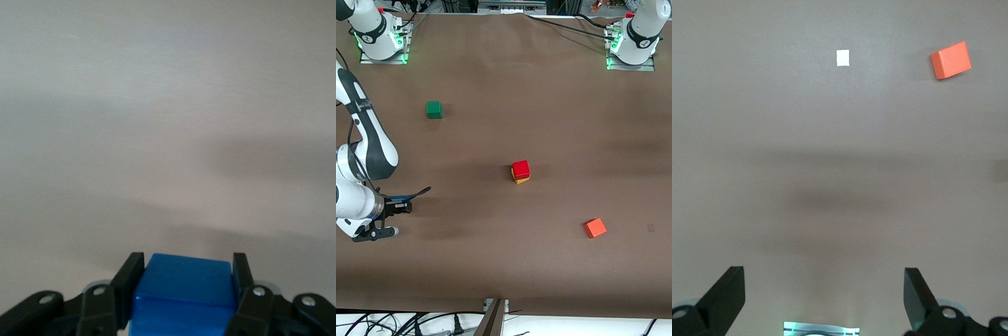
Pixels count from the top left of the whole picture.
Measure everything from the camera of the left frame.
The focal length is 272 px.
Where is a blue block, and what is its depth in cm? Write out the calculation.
Location: (184, 292)
Edges: (135, 294), (234, 294)
Size in the image = 234 - 135 = 99 px
True size ~ 4.5 cm
Distance from the camera = focal length * true size / size in the image = 272 * 4.5 / 99 = 12.4 cm
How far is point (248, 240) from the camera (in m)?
0.21
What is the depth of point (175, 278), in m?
0.13
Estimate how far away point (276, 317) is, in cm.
10.5
